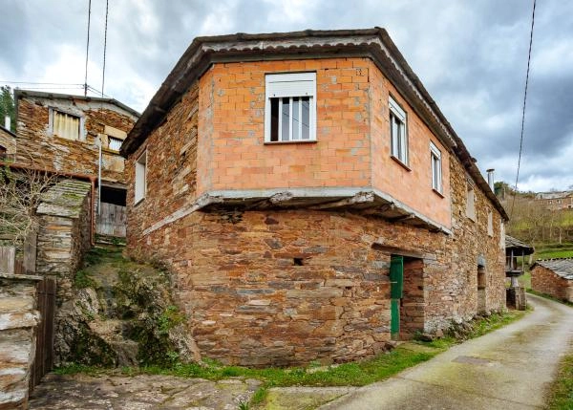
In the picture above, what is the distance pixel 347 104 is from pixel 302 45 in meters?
1.28

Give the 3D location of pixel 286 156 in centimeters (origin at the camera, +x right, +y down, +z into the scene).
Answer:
(1, -84, 675)

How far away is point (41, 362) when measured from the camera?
545 centimetres

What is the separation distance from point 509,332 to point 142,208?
36.2ft

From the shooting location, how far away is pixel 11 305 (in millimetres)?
3486

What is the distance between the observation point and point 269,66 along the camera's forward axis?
703 cm

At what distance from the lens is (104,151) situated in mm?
16594

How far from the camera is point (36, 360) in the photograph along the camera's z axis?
5141mm

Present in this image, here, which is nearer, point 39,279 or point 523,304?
point 39,279

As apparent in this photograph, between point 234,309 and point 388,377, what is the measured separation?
263 cm

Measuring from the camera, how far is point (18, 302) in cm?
353

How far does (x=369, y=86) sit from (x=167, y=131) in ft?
15.9

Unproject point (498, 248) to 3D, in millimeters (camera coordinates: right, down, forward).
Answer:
(9974, 2071, 18469)

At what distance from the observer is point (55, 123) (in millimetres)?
15570

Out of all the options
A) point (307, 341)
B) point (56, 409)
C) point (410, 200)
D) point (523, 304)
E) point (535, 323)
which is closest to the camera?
point (56, 409)

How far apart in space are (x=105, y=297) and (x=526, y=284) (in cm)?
3631

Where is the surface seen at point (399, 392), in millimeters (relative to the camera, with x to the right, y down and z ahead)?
(1501, 2483, 5195)

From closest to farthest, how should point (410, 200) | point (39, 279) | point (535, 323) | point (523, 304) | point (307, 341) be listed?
point (39, 279) → point (307, 341) → point (410, 200) → point (535, 323) → point (523, 304)

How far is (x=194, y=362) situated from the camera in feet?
20.7

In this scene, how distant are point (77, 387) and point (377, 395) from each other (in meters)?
4.01

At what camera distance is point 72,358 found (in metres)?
6.27

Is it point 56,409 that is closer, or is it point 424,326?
point 56,409
